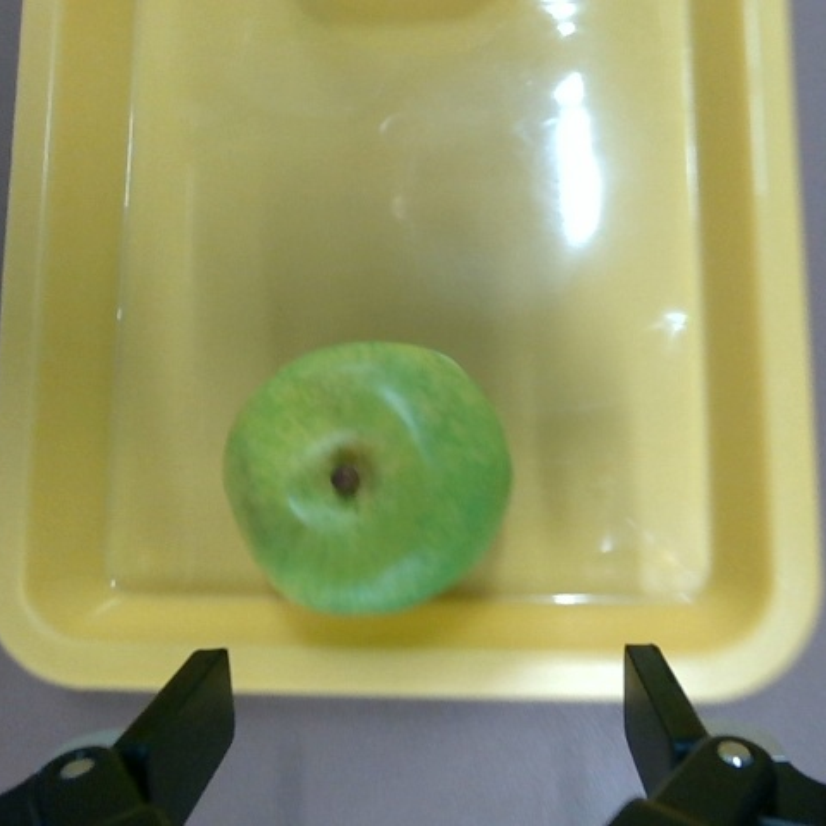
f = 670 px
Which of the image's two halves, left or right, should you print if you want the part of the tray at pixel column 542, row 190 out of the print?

Left.

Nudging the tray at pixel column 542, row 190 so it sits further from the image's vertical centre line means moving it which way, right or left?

Right.

